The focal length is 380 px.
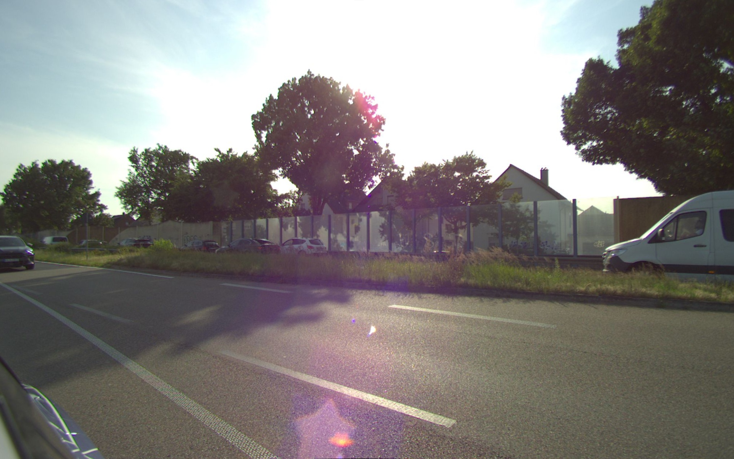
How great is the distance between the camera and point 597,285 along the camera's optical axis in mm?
8101

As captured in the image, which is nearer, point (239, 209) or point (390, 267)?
point (390, 267)

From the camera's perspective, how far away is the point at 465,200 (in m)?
28.3

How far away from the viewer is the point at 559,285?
833cm

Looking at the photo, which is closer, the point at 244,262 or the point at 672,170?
the point at 244,262

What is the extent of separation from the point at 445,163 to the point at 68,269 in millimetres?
24370

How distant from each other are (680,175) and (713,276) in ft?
36.5

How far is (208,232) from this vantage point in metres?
40.4

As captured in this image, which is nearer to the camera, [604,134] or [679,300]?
[679,300]

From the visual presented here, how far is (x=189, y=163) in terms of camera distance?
61.9m

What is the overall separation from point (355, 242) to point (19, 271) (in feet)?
136

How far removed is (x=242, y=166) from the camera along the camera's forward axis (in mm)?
43544

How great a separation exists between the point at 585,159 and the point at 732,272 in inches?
582

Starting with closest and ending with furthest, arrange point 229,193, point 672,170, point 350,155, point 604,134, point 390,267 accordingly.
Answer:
point 390,267, point 672,170, point 604,134, point 350,155, point 229,193

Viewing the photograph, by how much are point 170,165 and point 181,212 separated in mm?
16999

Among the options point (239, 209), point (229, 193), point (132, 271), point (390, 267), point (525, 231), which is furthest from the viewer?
point (239, 209)

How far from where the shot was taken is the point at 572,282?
849 centimetres

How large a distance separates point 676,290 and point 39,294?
14823 millimetres

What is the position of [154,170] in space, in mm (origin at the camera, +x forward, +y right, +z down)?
(55992, -30337, -8218)

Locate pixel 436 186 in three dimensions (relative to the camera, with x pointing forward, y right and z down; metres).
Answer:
(27.12, 5.35, -2.90)

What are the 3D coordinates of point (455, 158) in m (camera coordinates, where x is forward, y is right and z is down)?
(29.86, 7.40, -5.31)

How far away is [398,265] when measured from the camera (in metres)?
11.3

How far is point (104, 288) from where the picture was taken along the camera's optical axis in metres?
10.8
